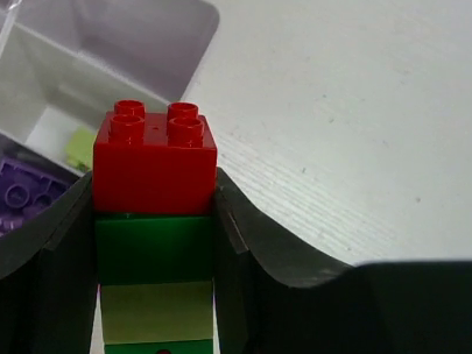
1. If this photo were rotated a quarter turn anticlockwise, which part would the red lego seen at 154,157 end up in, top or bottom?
bottom
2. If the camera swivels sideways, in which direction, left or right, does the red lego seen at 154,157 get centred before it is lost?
left
